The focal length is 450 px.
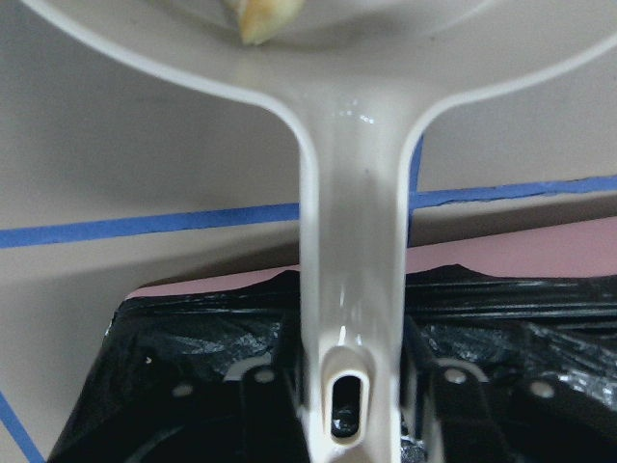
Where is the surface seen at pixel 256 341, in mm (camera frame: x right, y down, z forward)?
(-21, 41, 165)

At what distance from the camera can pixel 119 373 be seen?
0.525 feet

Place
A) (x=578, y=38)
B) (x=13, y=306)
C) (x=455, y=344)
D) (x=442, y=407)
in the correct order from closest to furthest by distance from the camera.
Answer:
1. (x=442, y=407)
2. (x=578, y=38)
3. (x=455, y=344)
4. (x=13, y=306)

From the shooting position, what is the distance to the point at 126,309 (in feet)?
0.627

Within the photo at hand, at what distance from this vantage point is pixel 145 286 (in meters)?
0.209

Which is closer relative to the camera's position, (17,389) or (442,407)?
(442,407)

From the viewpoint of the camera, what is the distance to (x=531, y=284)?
0.601 ft

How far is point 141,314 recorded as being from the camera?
0.602 ft

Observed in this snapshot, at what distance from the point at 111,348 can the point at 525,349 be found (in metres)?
0.151

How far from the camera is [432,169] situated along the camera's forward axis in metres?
0.204

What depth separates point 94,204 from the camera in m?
0.188

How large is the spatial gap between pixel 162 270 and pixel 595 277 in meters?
0.191

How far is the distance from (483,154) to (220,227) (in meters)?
0.125

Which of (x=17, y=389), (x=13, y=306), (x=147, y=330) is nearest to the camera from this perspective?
(x=147, y=330)

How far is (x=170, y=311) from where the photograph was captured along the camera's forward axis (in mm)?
183

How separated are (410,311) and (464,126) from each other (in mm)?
88

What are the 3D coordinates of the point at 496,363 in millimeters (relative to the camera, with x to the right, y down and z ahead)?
(62, 44, 149)

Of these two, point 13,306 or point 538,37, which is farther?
point 13,306

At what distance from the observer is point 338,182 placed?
125mm

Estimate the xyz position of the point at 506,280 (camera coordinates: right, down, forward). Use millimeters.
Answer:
(81, 21, 186)

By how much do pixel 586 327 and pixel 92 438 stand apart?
16.1cm

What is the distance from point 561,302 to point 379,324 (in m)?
0.087

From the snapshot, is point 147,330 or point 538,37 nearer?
point 538,37
